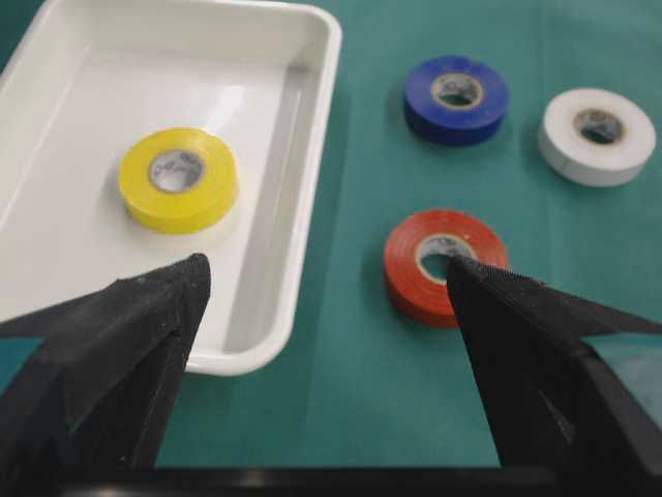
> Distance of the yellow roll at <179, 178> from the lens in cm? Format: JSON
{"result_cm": 43.9}
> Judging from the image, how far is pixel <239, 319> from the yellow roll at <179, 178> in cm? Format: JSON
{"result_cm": 11.0}
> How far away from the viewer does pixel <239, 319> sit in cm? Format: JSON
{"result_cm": 39.1}
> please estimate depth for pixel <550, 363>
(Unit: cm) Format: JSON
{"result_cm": 10.7}
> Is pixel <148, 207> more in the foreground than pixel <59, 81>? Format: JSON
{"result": true}
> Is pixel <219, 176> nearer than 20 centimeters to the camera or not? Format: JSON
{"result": false}
